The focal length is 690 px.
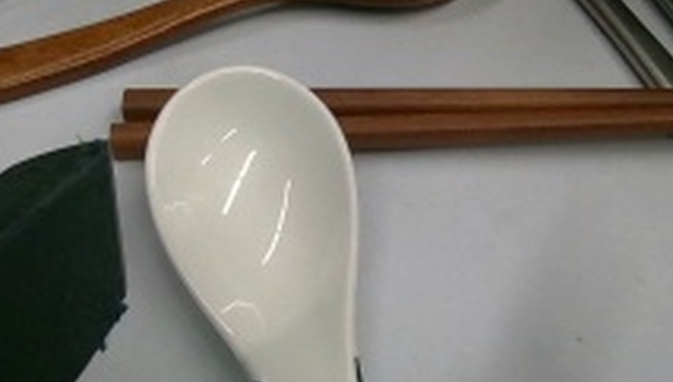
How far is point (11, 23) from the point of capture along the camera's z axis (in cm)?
18.9

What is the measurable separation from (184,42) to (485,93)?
0.273 ft

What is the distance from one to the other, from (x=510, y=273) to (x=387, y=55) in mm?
74

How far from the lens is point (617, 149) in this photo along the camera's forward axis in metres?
0.180

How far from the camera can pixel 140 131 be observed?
0.162m

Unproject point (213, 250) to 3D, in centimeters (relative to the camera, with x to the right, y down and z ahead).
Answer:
(-2.4, 1.2, 14.0)

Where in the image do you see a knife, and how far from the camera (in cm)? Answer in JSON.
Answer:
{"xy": [608, 11], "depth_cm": 20.7}

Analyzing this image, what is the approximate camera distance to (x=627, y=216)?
0.167 m

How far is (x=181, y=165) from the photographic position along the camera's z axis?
146 millimetres

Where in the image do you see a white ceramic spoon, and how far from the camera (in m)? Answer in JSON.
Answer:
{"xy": [260, 200], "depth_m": 0.147}

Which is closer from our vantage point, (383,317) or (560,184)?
(383,317)

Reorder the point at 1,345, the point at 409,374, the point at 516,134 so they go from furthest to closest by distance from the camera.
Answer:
the point at 516,134 > the point at 409,374 > the point at 1,345

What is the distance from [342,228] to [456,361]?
0.036 m

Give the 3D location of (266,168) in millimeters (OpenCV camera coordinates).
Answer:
(-15, -5, 150)

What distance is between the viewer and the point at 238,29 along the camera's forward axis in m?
0.195

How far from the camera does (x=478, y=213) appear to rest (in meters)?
0.164

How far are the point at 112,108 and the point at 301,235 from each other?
2.54 inches

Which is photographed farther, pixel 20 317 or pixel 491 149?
pixel 491 149

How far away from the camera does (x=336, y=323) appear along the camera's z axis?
0.437 ft

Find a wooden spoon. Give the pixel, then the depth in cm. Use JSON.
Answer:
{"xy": [194, 11], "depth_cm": 18.5}
